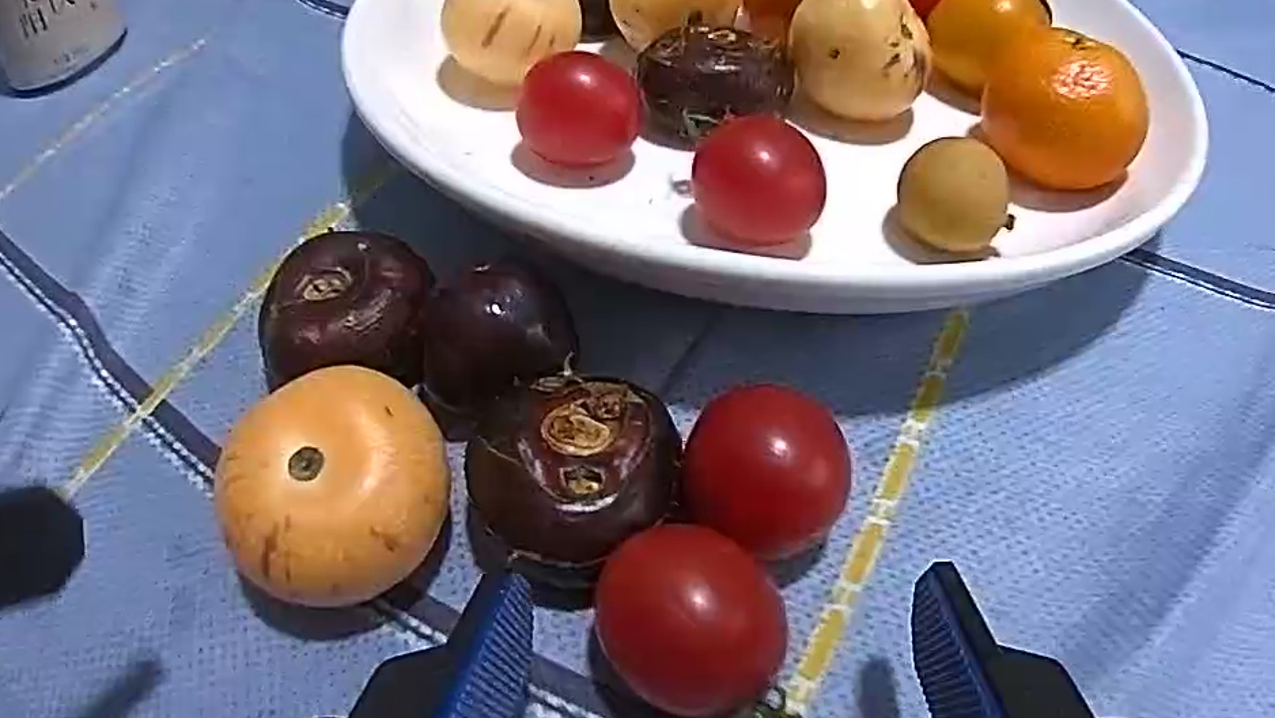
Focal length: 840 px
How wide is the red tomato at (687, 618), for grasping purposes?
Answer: 2.7 centimetres.
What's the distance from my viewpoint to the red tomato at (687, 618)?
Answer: 11.7 centimetres.
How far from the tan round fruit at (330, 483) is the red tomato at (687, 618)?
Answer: 6.2 centimetres.
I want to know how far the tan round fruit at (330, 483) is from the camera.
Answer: 12.5 centimetres.
